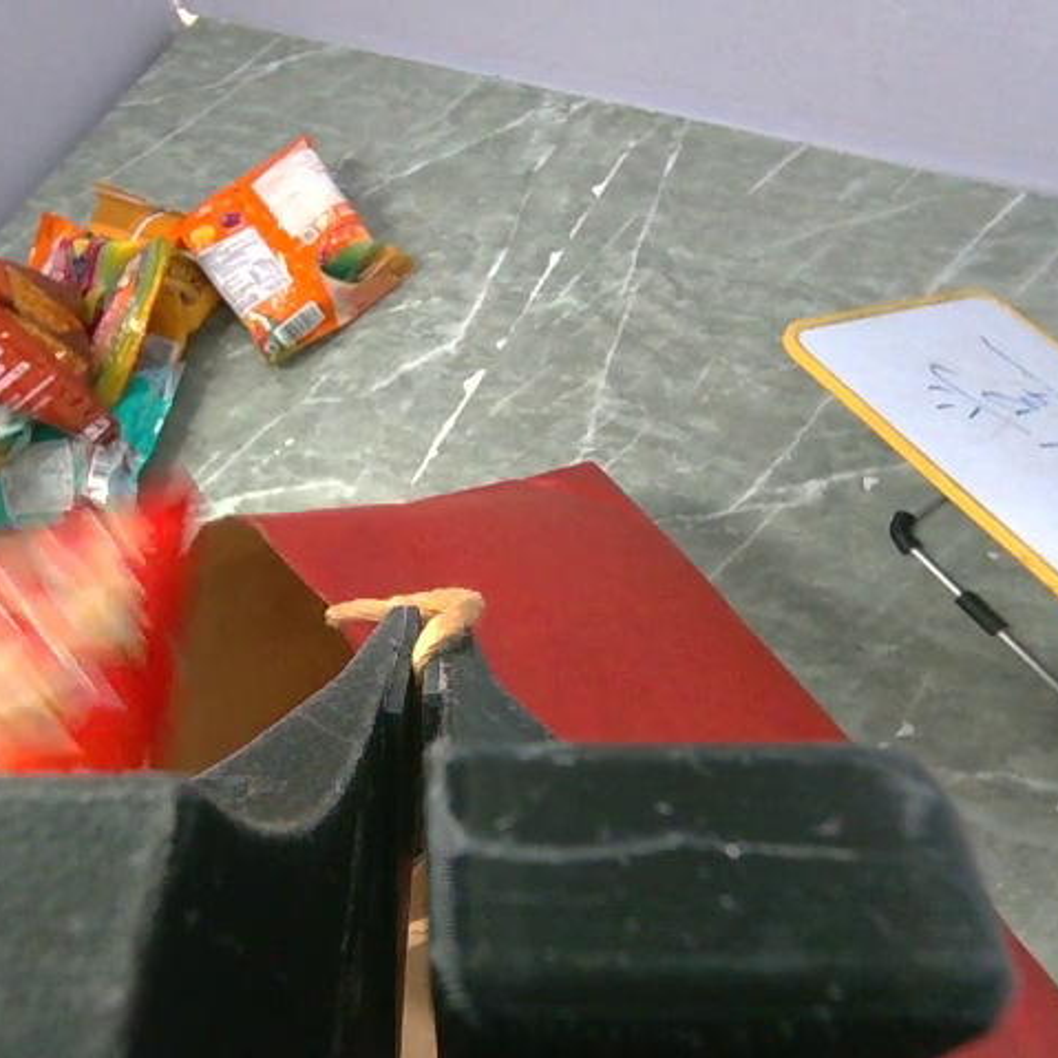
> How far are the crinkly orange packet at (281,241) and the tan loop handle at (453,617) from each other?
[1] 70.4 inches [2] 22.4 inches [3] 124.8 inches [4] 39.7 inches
2
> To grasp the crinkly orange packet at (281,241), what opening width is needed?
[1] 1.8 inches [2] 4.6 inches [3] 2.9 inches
2
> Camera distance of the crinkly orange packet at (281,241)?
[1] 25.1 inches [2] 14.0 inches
1
